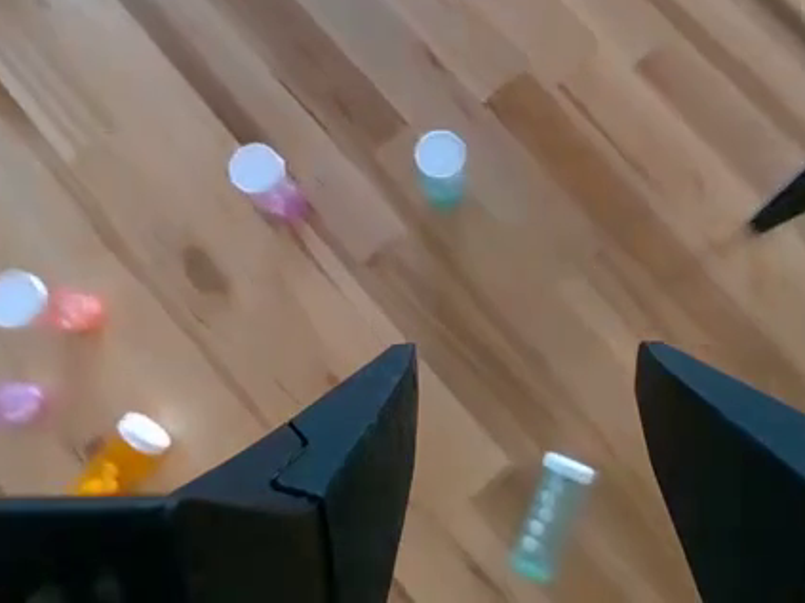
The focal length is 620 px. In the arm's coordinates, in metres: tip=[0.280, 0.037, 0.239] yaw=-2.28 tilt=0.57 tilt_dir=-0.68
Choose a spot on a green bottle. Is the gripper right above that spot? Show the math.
Green bottle: at (547, 512)
Spot straight below the gripper: (507, 385)
Error right in the image ≈ 0.022 m
Error up in the image ≈ -0.070 m
Image right, in the arm's axes = (cos(yaw), sin(yaw)) = (cos(-2.28), sin(-2.28)) = (-0.651, -0.759)
Image up, in the arm's axes = (-sin(yaw), cos(yaw)) = (0.759, -0.651)
Move = error right × image right + error up × image up = 0.022 × (-0.651, -0.759) + (-0.070) × (0.759, -0.651) = (-0.067, 0.029) m
New position = tip + move = (0.280, 0.037) + (-0.067, 0.029) = (0.213, 0.066) m
Distance to move = √((-0.067)² + 0.029²) = 0.073 m
Lined up (within 0.02 m)? 0.073 ≥ 0.02, so no
